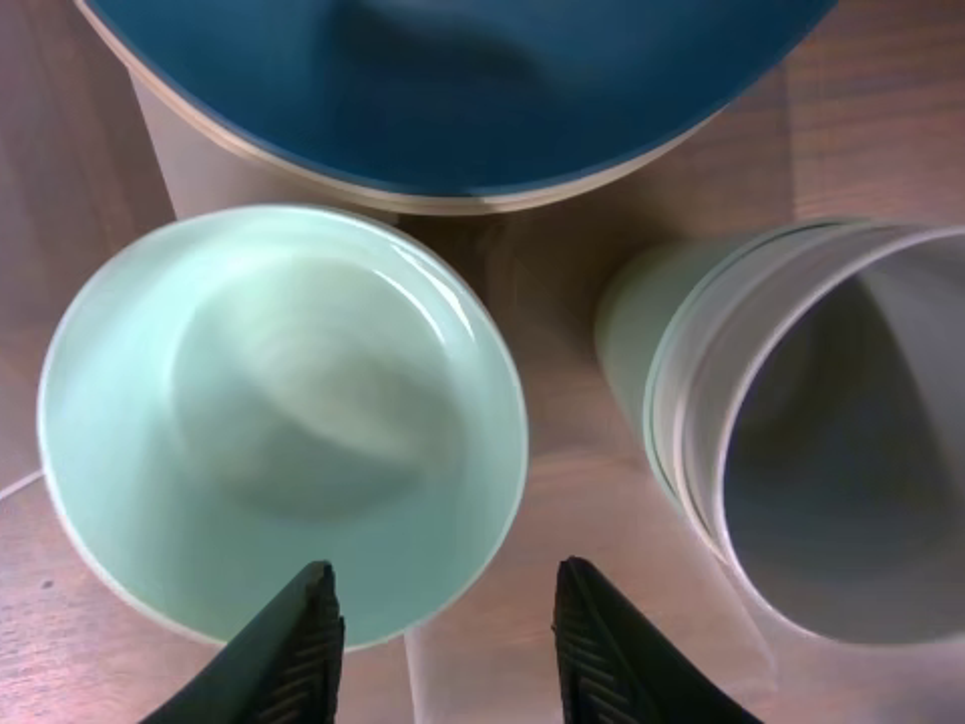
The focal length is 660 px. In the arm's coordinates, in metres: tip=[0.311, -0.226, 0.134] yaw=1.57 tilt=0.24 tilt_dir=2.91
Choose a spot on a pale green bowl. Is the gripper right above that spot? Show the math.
Pale green bowl: pixel (284, 429)
Spot straight below the gripper: (430, 368)
Error right in the image ~ -0.052 m
Error up in the image ~ -0.022 m
Image right, in the arm's axes = (cos(yaw), sin(yaw)) = (cos(1.57), sin(1.57)) = (0.001, 1.000)
Image up, in the arm's axes = (-sin(yaw), cos(yaw)) = (-1.000, 0.001)
Move = error right * image right + error up * image up = -0.052 * (0.001, 1.000) + (-0.022) * (-1.000, 0.001) = (0.022, -0.052) m
Goal = tip + move = (0.311, -0.226) + (0.022, -0.052) = (0.333, -0.278) m
Distance to move = sqrt(0.022**2 + (-0.052)**2) = 0.056 m
Lined up (within 0.02 m)? 0.056 >= 0.02, so no
